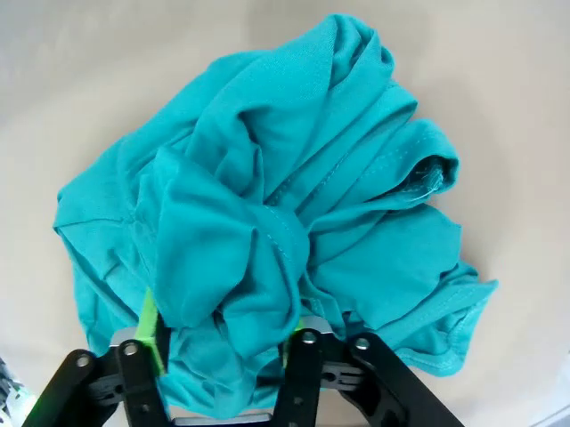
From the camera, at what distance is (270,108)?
0.093 m

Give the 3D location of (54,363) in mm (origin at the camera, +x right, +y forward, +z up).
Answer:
(-205, 215, -128)

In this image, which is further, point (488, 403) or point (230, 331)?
point (488, 403)

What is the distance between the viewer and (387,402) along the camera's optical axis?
0.260 ft

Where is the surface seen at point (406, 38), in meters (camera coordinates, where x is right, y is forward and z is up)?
(0.050, 0.111, 0.074)

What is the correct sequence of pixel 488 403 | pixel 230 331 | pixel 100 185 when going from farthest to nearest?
1. pixel 488 403
2. pixel 100 185
3. pixel 230 331

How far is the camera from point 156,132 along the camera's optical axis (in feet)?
0.354

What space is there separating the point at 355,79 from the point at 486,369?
0.726 feet

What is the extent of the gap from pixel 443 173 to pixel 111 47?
0.152 metres

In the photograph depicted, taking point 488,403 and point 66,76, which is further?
point 488,403

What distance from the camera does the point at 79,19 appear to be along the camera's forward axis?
0.361 ft

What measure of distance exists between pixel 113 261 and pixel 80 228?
0.022m

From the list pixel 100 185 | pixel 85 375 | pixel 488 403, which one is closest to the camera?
pixel 85 375

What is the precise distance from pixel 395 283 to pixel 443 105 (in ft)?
0.259

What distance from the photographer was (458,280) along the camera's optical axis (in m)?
0.137

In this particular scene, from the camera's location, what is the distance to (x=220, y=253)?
9.9 cm

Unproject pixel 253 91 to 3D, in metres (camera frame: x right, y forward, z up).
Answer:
(-0.009, 0.092, 0.039)

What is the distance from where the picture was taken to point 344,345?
10.1cm

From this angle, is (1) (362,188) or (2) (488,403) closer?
(1) (362,188)

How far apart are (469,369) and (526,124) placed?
0.168 metres

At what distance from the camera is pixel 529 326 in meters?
0.171

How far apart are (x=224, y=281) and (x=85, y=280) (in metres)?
0.089

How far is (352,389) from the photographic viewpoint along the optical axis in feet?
0.312
